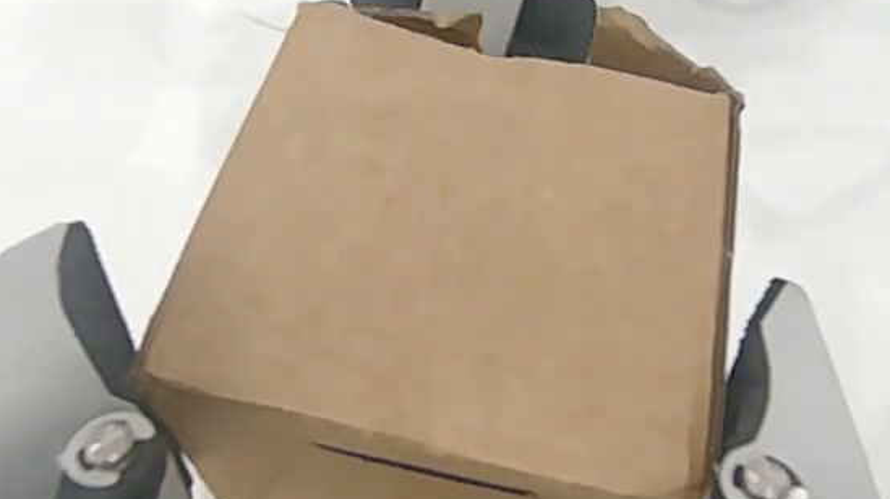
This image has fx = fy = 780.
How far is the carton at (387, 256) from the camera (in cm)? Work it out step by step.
Real size ≈ 7.7 cm
Edge pixels: (201, 211), (725, 340)
Size in pixels = √((725 − 201)² + (340 − 211)²) = 540 px
Depth = focal length × real size ÷ size in pixels = 780 × 7.7 ÷ 540 = 11.1 cm
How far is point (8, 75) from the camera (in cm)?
23.8
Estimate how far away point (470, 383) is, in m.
0.10
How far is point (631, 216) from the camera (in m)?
0.12
